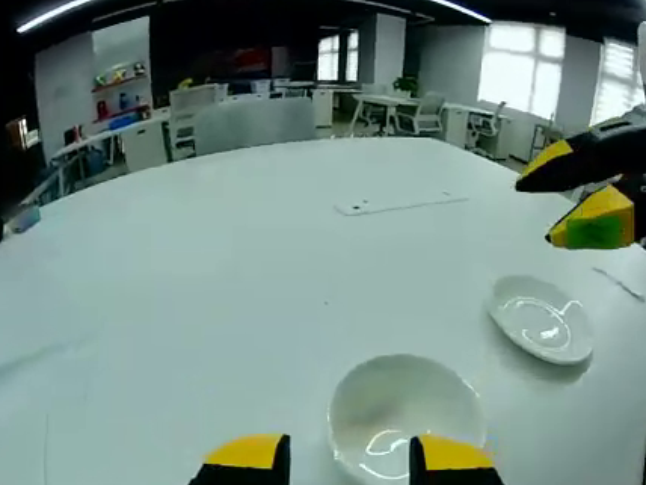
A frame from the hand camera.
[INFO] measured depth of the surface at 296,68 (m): 3.06
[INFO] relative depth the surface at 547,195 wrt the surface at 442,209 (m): 0.16
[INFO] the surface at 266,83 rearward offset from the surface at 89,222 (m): 4.36
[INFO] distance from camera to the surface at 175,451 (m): 0.19
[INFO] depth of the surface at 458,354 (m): 0.28
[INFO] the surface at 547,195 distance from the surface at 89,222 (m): 1.15
